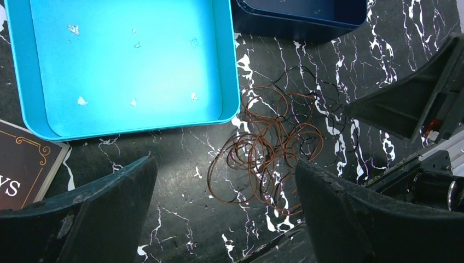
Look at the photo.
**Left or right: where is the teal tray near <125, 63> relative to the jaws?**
For the teal tray near <125, 63>, it's left.

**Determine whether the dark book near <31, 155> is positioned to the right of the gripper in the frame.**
no

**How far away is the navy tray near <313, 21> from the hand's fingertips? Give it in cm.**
Close to 22.1 centimeters.

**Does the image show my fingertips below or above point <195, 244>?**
The fingertips appear above point <195, 244> in the image.

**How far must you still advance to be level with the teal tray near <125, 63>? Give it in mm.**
The teal tray near <125, 63>: 138 millimeters.

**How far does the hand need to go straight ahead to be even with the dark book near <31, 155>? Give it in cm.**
Roughly 3.9 centimeters ahead of the tips.

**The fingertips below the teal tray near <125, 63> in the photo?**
Yes.

